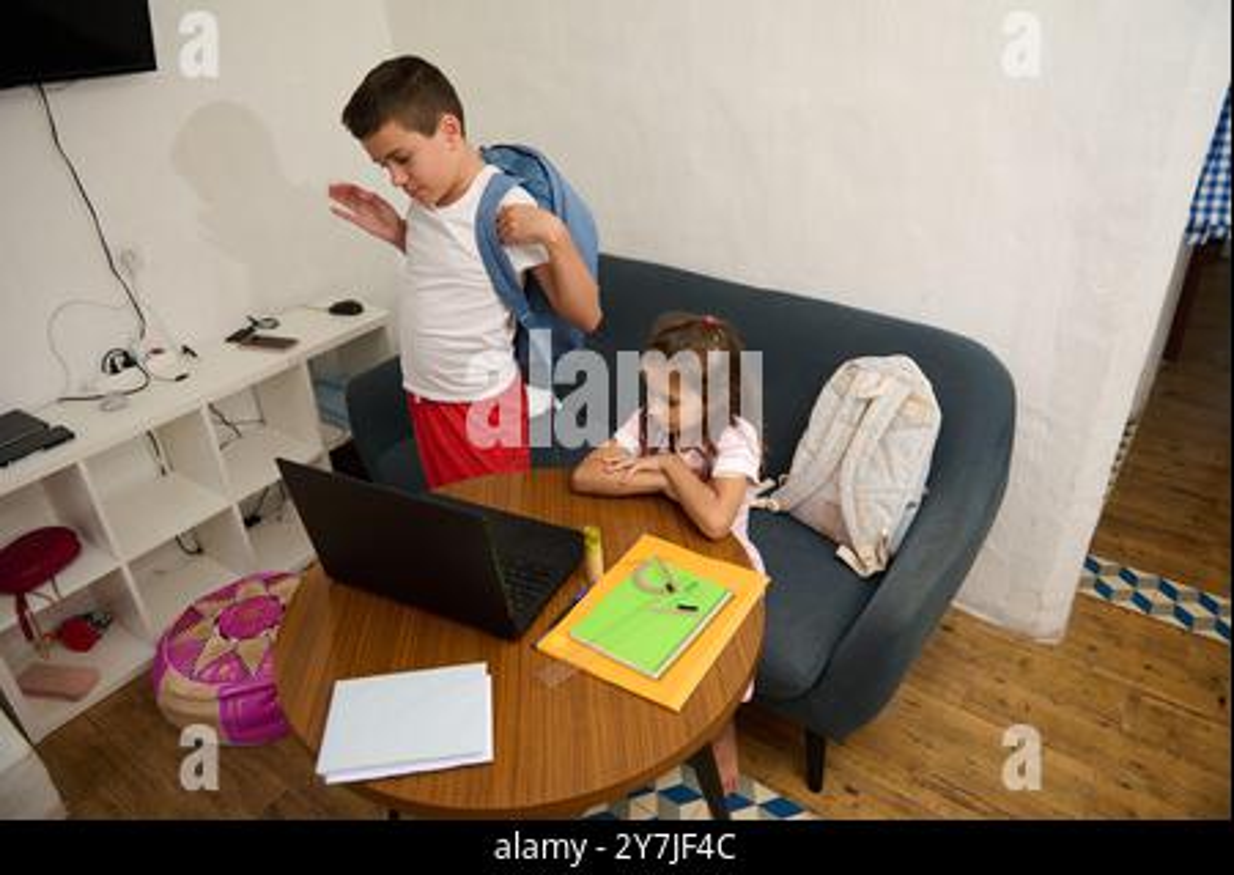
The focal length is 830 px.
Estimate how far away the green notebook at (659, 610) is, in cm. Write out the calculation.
Edges: (569, 633), (730, 592)
Actual size ≈ 26.7 cm
Size in the image = √((730 - 569)² + (633 - 592)²) = 166 px
Depth = focal length · actual size / size in the image = 830 · 26.7 / 166 = 133.5 cm
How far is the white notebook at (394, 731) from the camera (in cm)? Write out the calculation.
Edges: (321, 740), (494, 718)
Actual size ≈ 24.9 cm
Size in the image = √((494 - 321)² + (740 - 718)²) = 174 px
Depth = focal length · actual size / size in the image = 830 · 24.9 / 174 = 118.8 cm
